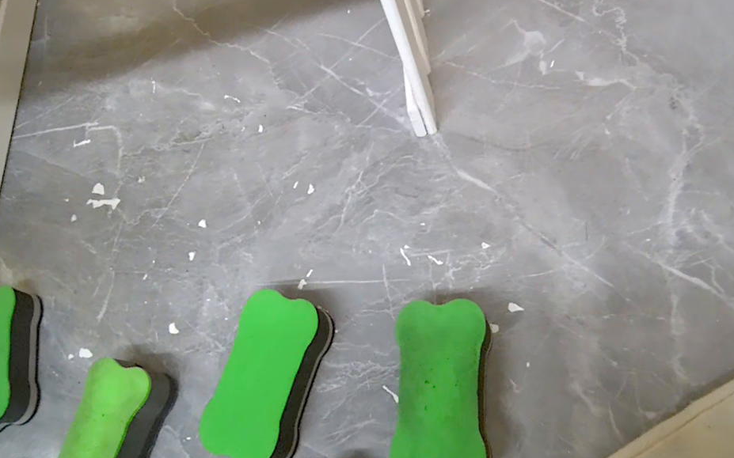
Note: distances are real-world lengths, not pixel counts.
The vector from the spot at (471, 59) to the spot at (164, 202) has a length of 188 mm.
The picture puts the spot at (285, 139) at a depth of 309 mm.
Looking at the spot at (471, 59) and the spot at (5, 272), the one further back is the spot at (5, 272).
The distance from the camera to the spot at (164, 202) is 319 mm.
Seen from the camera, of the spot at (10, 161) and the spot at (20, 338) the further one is the spot at (10, 161).
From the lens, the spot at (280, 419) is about 226 mm away.
